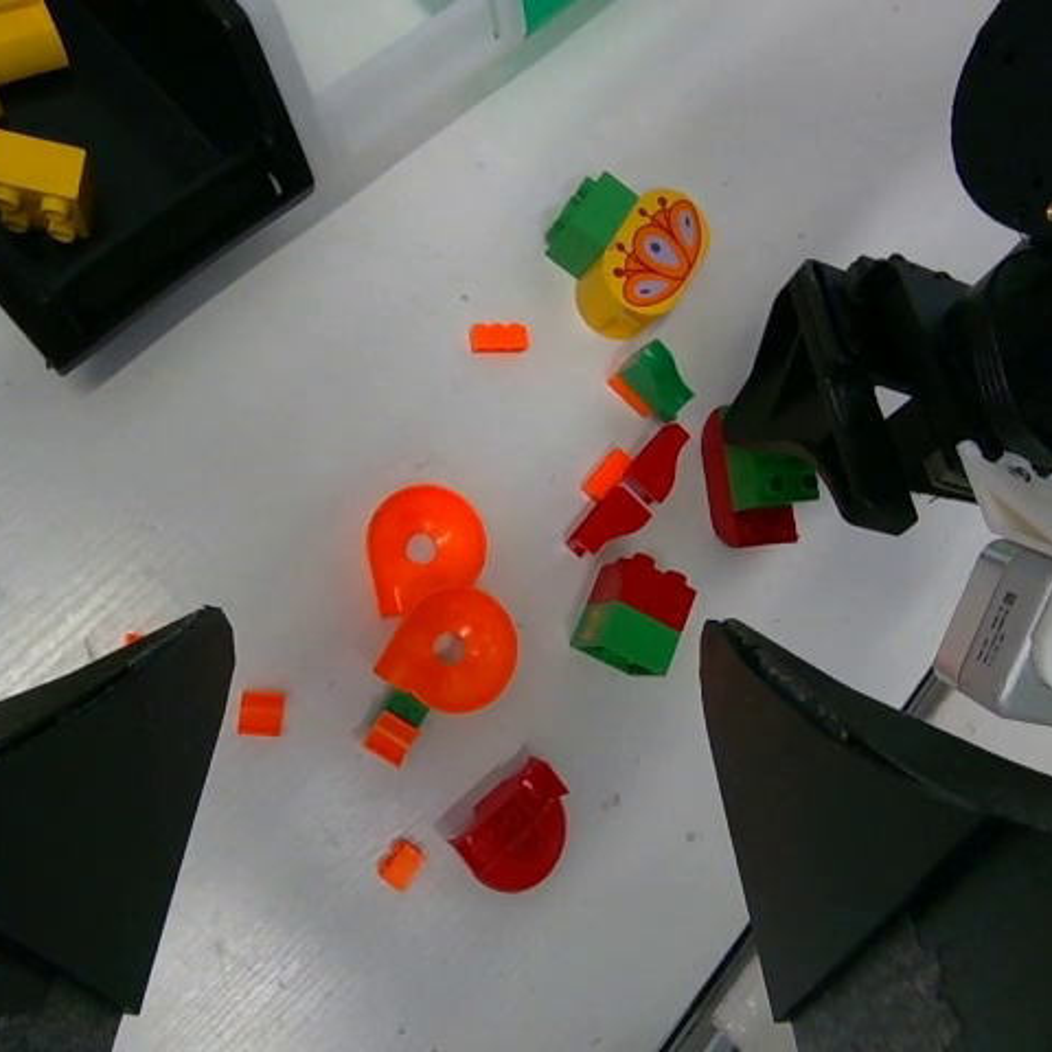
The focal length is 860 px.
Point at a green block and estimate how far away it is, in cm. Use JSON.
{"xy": [595, 213], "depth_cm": 36.3}
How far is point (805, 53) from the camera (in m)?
0.45
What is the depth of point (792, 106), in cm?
44.3
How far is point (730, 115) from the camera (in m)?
0.43
